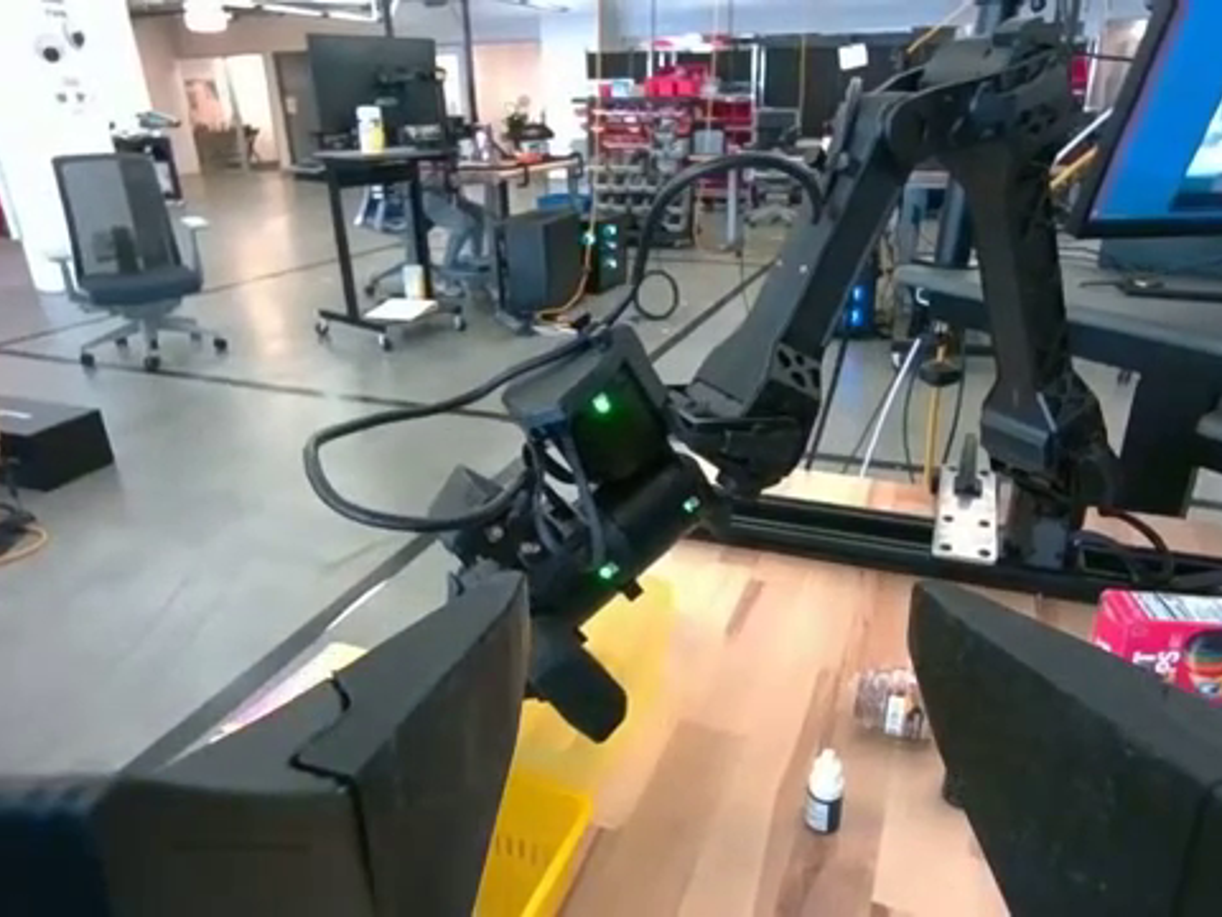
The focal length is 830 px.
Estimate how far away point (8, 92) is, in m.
4.61
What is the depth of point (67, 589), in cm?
224.6
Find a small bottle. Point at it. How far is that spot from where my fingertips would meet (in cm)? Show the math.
Where the fingertips would meet: at (722, 610), depth: about 11.0 cm
Small bottle: at (823, 811), depth: about 43.5 cm
Ahead = object depth - fingertip depth = 43.5 - 11.0 = 32.5 cm
Right of the fingertips: about 8.4 cm
Down from the fingertips: about 16.4 cm
Total distance = sqrt(ahead^2 + right^2 + down^2) = sqrt(32.5^2 + 8.4^2 + 16.4^2) = 37.4 cm
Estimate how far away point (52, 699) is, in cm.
184.9
